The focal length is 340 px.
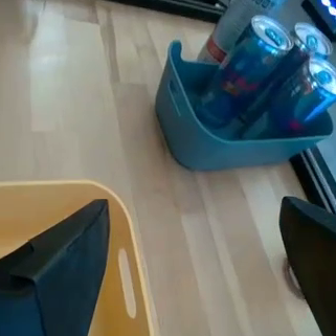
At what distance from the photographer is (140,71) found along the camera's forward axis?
45.7cm

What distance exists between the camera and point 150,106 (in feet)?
1.408

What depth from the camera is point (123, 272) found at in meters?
0.251

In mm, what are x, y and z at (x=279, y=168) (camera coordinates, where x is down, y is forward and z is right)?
(0, 461, 151)

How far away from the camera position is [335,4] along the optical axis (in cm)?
286.1

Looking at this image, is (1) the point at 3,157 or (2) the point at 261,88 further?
(2) the point at 261,88

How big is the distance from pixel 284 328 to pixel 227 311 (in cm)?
6.5

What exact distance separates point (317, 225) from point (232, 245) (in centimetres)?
29.0

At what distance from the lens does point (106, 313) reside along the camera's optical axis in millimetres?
269

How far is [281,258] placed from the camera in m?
0.382

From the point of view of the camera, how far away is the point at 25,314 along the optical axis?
0.055 metres

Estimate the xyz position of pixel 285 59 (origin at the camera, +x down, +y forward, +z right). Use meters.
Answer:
(-0.120, 0.370, 0.129)

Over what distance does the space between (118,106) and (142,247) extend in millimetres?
176

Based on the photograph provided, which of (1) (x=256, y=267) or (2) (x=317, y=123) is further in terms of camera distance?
(2) (x=317, y=123)

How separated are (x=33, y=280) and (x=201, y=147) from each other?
0.985 feet

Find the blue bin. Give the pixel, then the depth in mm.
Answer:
(242, 130), 442 mm

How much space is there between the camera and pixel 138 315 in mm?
225

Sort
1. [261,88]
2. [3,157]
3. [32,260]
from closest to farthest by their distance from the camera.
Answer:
[32,260] < [3,157] < [261,88]
